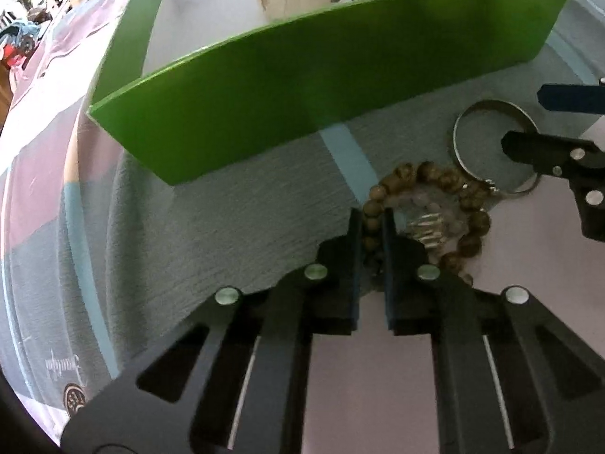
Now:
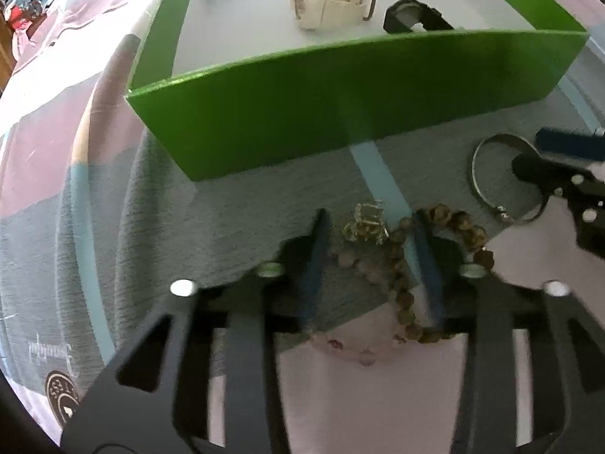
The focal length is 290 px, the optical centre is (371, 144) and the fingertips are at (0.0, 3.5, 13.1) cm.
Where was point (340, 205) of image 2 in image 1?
[310, 194]
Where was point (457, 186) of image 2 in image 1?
[439, 161]
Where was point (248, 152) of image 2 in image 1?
[215, 149]
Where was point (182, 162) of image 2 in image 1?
[156, 168]
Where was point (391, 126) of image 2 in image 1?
[362, 105]
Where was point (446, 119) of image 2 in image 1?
[422, 91]
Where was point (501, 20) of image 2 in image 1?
out of view
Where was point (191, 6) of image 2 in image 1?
[160, 15]
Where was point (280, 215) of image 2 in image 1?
[252, 211]
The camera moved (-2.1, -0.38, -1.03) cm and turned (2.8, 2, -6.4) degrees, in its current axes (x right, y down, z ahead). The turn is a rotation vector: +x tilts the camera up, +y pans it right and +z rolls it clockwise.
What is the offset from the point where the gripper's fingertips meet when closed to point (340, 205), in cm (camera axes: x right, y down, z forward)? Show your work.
Match in image 1: (310, 194)
Lens distortion: small
Corrected for the turn = (310, 194) rotated by (-2.8, -2, 6.4) degrees = (293, 201)
Shift in x = 293 − 340 = -47 px
Pixels from centre = 293 − 371 = -78 px
Depth = (focal length × move right − pixels from centre × move ahead) / shift = (290 × (-2.1) − (-78) × (-1.03)) / (-47) = (-609 − 80.34) / (-47) = -689.34 / (-47) = 14.7 cm
Right of the camera = (x − centre x) × depth / focal length = (340 − 371) × 14.7 / 290 = -1.6 cm
Down from the camera = (y − centre y) × depth / focal length = (205 − 144) × 14.7 / 290 = 3.1 cm
Offset = (right, down, depth) − fingertips = (-1.6, 3.1, 14.7) − (0.0, 3.5, 13.1) = (-1.6, -0.4, 1.6) cm
If I closed now, would that point be between the fingertips? no
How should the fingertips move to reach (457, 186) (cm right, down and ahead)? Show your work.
Match in image 1: (439, 161)
Lens distortion: too large to triangulate
Depth ≈ 16.1 cm
Right of the camera ≈ 5.0 cm
Down from the camera ≈ 2.4 cm
Offset = (right, down, depth) − fingertips = (5.0, 2.4, 16.1) − (0.0, 3.5, 13.1) = (5.0, -1.1, 3.0) cm
If I closed now, would that point be between the fingertips? no
